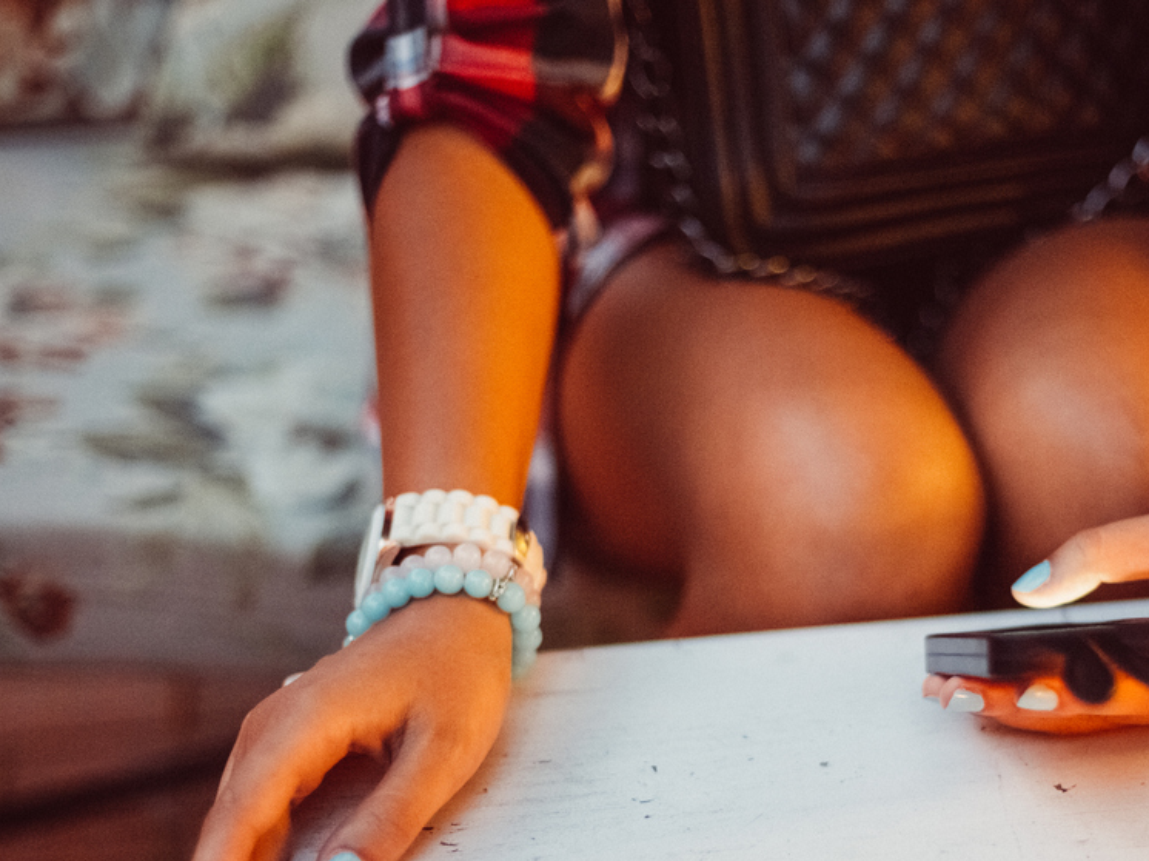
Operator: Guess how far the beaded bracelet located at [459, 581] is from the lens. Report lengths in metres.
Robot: 0.767 metres
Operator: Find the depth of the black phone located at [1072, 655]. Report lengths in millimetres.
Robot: 713 millimetres
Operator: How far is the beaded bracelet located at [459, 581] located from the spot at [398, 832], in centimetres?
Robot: 11.0 centimetres
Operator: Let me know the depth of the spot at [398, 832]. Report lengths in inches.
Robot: 27.2 inches
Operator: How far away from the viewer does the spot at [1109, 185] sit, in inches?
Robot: 39.4 inches
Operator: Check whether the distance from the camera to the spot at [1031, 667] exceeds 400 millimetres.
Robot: yes
